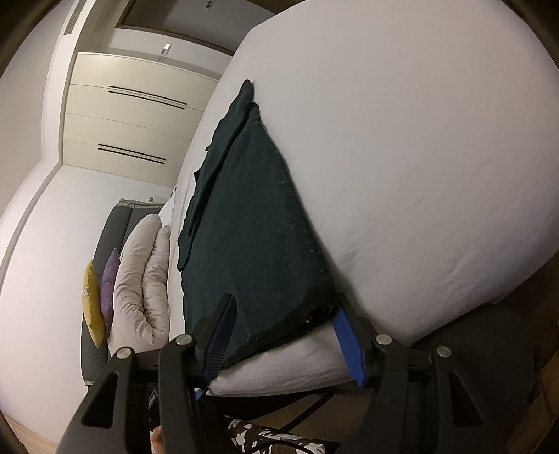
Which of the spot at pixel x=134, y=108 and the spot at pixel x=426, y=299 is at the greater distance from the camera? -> The spot at pixel x=134, y=108, by depth.
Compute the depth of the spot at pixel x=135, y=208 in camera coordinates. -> Estimated at 7.1 feet.
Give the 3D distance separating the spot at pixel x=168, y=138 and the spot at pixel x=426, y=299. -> roughly 10.3 feet
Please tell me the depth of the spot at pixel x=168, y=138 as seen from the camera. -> Close to 8.2 feet.
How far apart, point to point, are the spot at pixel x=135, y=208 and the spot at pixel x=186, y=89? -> ~5.2 feet
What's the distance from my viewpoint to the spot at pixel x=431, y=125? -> I'd estimate 0.3 feet.
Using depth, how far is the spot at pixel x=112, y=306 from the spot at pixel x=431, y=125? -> 4.5 feet or so.
